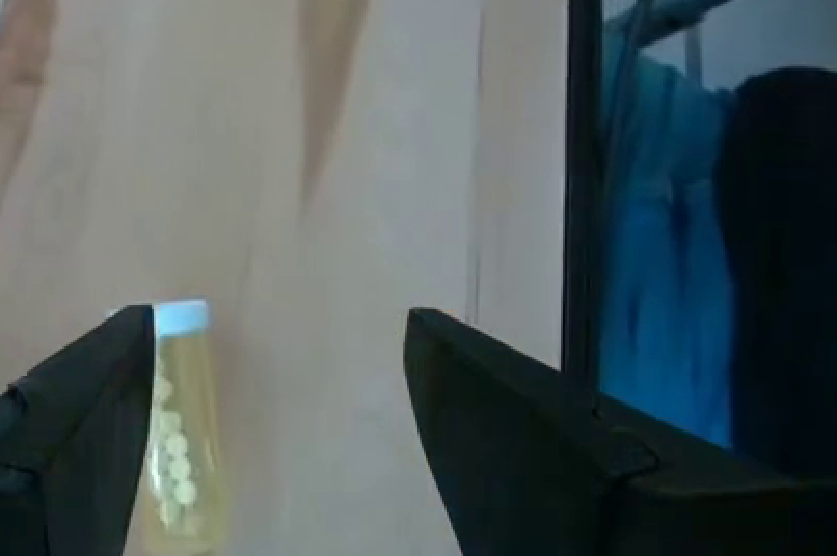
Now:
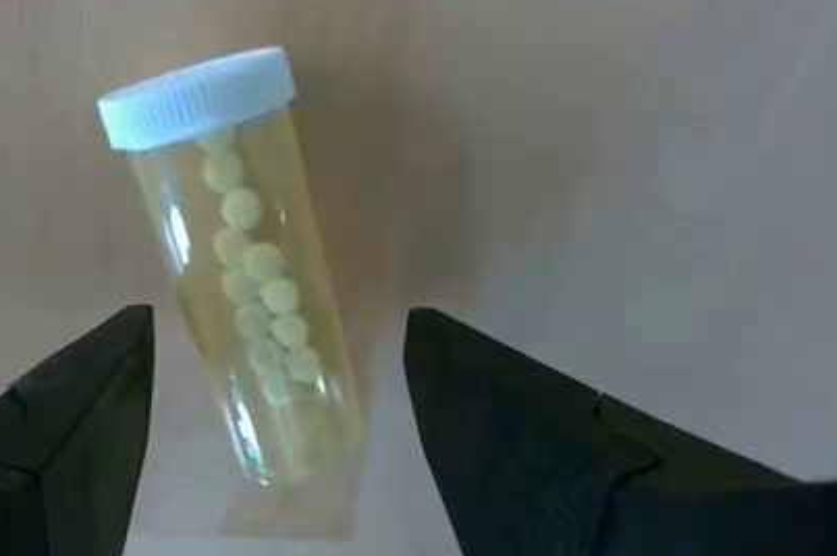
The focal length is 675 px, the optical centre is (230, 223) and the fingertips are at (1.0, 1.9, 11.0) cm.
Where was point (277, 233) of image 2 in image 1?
[180, 405]
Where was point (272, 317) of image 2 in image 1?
[170, 459]
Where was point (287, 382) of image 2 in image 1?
[175, 502]
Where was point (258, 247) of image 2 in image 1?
[167, 414]
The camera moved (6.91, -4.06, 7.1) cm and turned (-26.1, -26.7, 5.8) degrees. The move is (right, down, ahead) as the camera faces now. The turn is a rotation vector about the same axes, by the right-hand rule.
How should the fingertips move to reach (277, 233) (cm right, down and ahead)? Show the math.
In image 1: (180, 405)
Lens distortion: small
Without the rotation = (180, 405) rotated by (26.1, 26.7, -5.8) degrees = (517, 75)
Disparity in x = 517 - 277 = 240 px
Pixels from centre = 517 - 230 = 287 px
Depth = (focal length * move right - pixels from centre * move ahead) / disparity = (675 * 6.91 - 287 * 7.1) / 240 = (4664.25 - 2037.7) / 240 = 2626.55 / 240 = 10.9 cm
Right of the camera = (x - centre x) * depth / focal length = (277 - 230) * 10.9 / 675 = 0.8 cm
Down from the camera = (y - centre y) * depth / focal length = (233 - 223) * 10.9 / 675 = 0.2 cm
Offset = (right, down, depth) - fingertips = (0.8, 0.2, 10.9) - (1.0, 1.9, 11.0) = (-0.2, -1.7, -0.1) cm
Between the fingers? maybe
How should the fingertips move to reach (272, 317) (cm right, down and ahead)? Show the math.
In image 1: (170, 459)
Lens distortion: small
Without the rotation = (170, 459) rotated by (26.1, 26.7, -5.8) degrees = (507, 130)
Disparity in x = 507 - 272 = 235 px
Pixels from centre = 507 - 230 = 277 px
Depth = (focal length * move right - pixels from centre * move ahead) / disparity = (675 * 6.91 - 277 * 7.1) / 235 = (4664.25 - 1966.7) / 235 = 2697.55 / 235 = 11.5 cm
Right of the camera = (x - centre x) * depth / focal length = (272 - 230) * 11.5 / 675 = 0.7 cm
Down from the camera = (y - centre y) * depth / focal length = (317 - 223) * 11.5 / 675 = 1.6 cm
Offset = (right, down, depth) - fingertips = (0.7, 1.6, 11.5) - (1.0, 1.9, 11.0) = (-0.3, -0.3, 0.5) cm
Between the fingers? maybe
